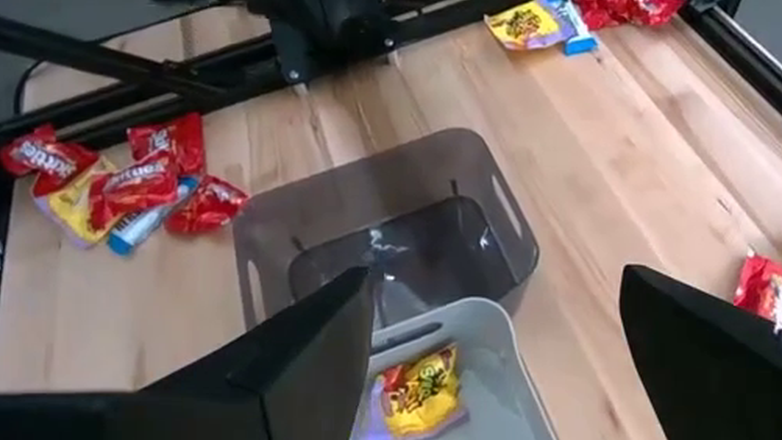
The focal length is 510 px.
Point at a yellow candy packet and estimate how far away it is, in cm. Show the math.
Position in the image: (420, 401)
Edge pixels: (381, 399), (460, 387)
Size in the image = √((460 − 381)² + (399 − 387)²) = 80 px
Real size ≈ 5.4 cm
Distance from the camera = focal length × real size ÷ size in the image = 510 × 5.4 ÷ 80 = 34.4 cm
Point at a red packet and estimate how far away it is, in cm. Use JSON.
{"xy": [778, 295], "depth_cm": 37.0}
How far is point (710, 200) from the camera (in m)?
0.432
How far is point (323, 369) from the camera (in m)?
0.076
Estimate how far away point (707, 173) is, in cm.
44.7
